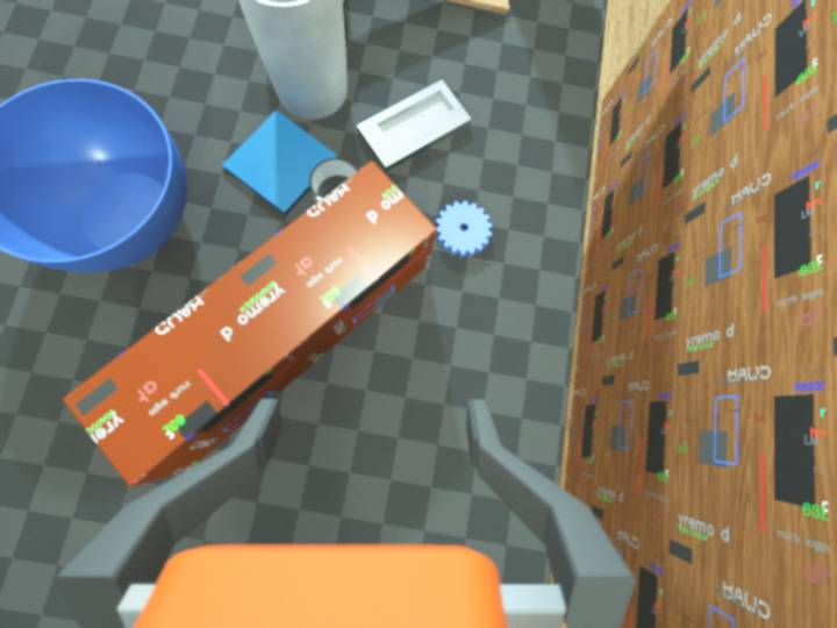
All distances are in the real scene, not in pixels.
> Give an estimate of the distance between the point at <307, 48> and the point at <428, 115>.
About 12.5 centimetres.
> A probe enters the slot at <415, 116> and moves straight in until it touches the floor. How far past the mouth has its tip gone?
About 0.5 centimetres.
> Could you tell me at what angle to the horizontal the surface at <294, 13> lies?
About 90 deg.
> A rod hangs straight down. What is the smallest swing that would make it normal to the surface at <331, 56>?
About 88 deg.
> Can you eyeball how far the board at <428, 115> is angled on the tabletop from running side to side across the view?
About 34 deg.
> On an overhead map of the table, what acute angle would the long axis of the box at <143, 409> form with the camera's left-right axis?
About 42 deg.
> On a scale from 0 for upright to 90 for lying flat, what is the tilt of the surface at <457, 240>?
About 89 deg.
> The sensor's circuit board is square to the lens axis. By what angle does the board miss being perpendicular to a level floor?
About 77 deg.
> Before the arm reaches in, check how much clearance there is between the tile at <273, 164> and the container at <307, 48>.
About 0.8 centimetres.
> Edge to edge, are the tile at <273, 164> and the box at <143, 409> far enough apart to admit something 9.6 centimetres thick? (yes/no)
No.
